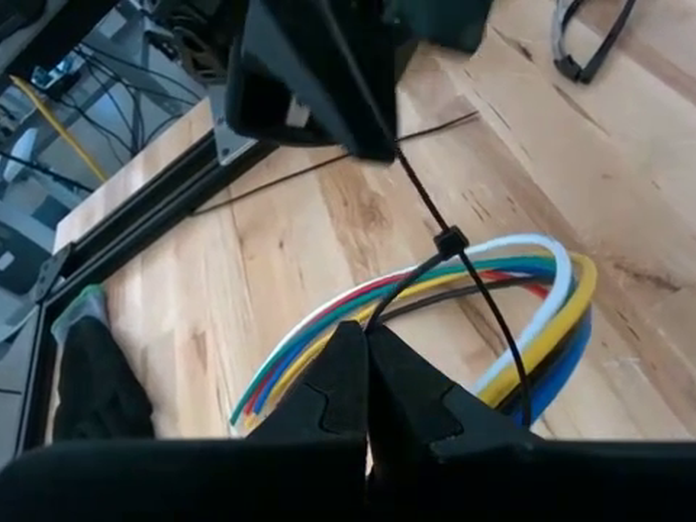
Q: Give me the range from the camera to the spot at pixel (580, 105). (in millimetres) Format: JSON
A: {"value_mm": 301}
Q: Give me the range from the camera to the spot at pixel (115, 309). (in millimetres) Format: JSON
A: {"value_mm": 481}
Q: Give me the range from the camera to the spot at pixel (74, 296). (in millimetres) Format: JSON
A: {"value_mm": 521}
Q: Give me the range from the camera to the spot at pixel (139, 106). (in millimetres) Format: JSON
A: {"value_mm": 2465}
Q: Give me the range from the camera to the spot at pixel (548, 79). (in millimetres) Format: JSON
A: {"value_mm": 322}
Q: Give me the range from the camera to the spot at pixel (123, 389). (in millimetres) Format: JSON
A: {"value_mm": 384}
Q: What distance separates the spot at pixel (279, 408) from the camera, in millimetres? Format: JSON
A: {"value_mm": 66}
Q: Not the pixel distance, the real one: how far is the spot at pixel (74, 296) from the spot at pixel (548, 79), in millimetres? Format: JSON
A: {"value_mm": 517}
